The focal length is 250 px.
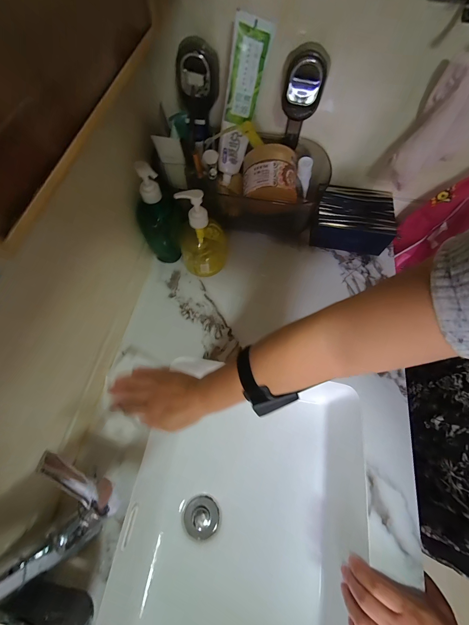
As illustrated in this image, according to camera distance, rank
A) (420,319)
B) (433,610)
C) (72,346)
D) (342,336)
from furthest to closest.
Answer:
(72,346), (433,610), (342,336), (420,319)

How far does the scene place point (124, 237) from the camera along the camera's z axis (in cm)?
48.4

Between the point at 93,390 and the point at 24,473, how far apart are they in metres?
0.131

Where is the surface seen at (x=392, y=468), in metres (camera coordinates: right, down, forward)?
(0.237, 0.234, 0.369)

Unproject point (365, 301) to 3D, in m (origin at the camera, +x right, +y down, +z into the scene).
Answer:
(0.131, -0.011, 0.246)

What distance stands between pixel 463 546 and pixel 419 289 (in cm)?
42.1

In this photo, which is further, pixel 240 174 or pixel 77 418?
pixel 240 174

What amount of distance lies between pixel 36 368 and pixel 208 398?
0.285 metres

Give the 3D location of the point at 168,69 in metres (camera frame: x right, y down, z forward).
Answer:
(-0.108, -0.393, 0.398)

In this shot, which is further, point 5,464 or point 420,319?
point 5,464

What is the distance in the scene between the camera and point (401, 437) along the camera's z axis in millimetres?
387

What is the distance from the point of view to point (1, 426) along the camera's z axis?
0.326 meters

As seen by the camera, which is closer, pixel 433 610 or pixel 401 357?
pixel 401 357

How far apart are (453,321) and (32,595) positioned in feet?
1.502

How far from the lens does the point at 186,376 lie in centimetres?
39.9

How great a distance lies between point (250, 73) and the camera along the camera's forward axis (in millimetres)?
353

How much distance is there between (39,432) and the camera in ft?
1.128

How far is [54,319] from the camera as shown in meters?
0.441

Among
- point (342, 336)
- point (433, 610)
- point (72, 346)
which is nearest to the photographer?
point (342, 336)

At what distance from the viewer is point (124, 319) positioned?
0.490 m

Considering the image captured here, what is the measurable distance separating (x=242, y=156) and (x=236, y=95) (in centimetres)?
8.4

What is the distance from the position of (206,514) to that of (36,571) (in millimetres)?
267

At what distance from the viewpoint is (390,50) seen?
350mm
